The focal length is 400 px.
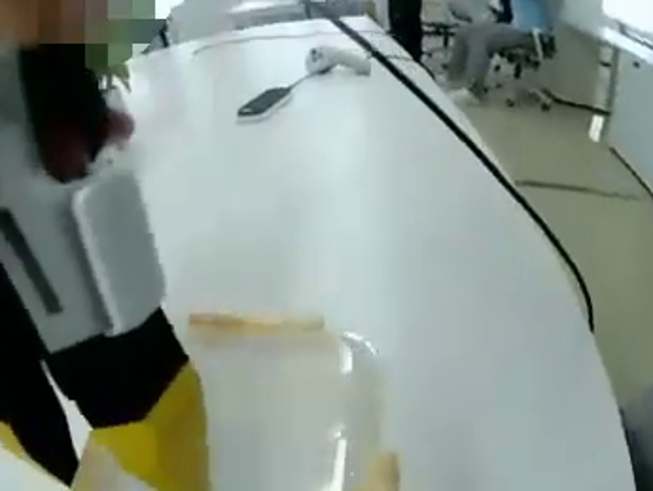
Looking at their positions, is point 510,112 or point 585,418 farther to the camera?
point 510,112

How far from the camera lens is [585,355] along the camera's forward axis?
222 millimetres

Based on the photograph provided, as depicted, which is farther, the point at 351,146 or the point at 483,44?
the point at 483,44

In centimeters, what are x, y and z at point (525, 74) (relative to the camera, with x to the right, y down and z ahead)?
(175.4, -158.9, 300.5)

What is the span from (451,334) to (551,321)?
0.260 feet

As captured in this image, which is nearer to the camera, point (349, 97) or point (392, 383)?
point (392, 383)

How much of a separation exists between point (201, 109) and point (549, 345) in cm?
61.1

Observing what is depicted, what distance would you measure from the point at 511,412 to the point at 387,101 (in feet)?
1.577

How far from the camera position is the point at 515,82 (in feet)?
9.642

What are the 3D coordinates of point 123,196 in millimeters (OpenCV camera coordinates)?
(-41, -12, 75)

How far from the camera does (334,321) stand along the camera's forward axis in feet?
0.846

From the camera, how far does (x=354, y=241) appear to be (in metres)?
0.320

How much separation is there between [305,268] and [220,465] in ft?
0.516

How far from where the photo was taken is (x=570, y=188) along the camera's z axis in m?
1.888

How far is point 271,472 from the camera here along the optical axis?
0.180 meters

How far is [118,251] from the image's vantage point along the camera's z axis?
7.2 cm

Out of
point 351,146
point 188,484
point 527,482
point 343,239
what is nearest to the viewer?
point 188,484

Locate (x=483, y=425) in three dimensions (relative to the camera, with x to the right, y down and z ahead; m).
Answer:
(0.090, 0.093, 0.194)

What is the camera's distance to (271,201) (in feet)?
1.230

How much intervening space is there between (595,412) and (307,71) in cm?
72.1

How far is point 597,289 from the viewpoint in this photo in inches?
53.04

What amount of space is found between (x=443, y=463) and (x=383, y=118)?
44.0 centimetres

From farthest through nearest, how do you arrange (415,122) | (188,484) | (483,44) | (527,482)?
(483,44), (415,122), (527,482), (188,484)
